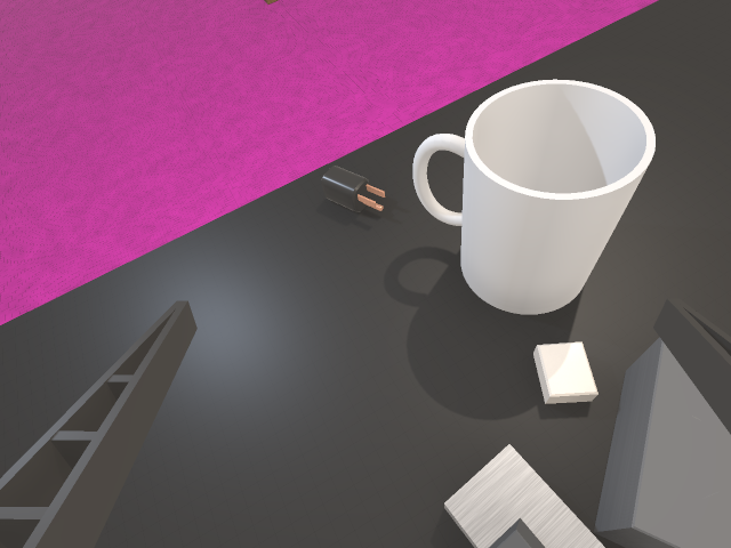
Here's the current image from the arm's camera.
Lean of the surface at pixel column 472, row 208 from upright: 1°
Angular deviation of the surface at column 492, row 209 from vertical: 0°
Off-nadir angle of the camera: 34°
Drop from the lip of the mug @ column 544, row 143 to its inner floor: 115mm
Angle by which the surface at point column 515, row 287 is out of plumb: 1°
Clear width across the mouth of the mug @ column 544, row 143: 85mm
